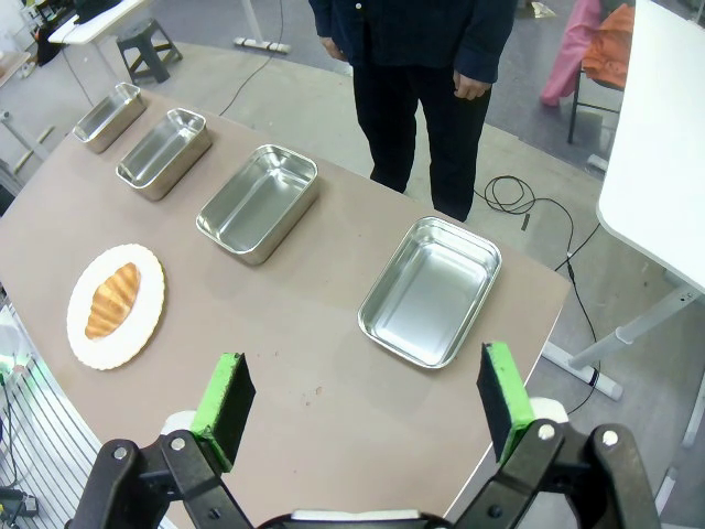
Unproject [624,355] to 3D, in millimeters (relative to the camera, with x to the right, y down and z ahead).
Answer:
(1013, 310, 1226)

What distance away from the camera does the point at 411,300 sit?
1.740 feet

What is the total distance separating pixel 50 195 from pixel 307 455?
2.787ft

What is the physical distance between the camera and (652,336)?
4.033ft

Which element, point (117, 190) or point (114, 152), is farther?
point (114, 152)

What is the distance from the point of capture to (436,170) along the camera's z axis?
1.245 meters

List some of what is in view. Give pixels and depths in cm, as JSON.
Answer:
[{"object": "bread", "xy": [114, 299], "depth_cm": 55.3}]

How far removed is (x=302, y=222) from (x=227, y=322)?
190 millimetres

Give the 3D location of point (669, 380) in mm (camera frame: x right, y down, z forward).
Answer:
(1213, 416, 1142)

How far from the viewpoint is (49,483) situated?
1.970 feet

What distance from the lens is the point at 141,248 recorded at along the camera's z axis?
61.8 cm

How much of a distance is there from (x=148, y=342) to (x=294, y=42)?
2.431 meters

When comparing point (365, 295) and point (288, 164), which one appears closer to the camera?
point (365, 295)

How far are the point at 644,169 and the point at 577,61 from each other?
4.000 feet

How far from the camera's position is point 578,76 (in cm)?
147.9

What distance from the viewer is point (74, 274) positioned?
0.639 metres

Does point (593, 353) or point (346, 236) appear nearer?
point (346, 236)

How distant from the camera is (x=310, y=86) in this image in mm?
2114
